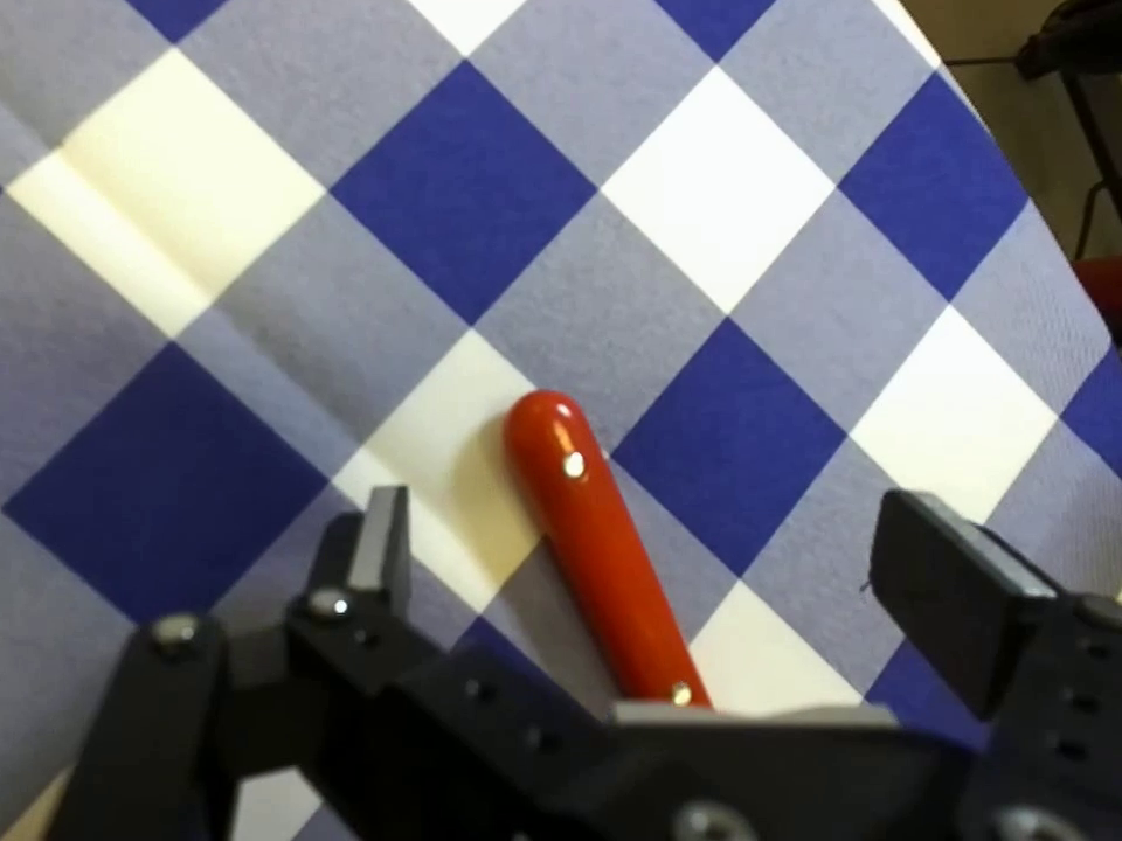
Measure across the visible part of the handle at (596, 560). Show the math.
True span ≈ 1.7 cm
Opposite edges: (564, 576), (640, 540)
Span in the image = √((640 - 564)² + (576 - 540)²) = 84 px
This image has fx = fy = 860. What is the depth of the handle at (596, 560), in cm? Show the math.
Depth = focal length · true span / span in the image = 860 · 1.7 / 84 = 17.4 cm
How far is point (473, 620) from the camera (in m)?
0.175
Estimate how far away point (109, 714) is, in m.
0.091
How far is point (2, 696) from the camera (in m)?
0.154
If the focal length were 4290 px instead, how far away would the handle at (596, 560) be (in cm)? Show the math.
Depth = focal length · true span / span in the image = 4290 · 1.7 / 84 = 86.8 cm
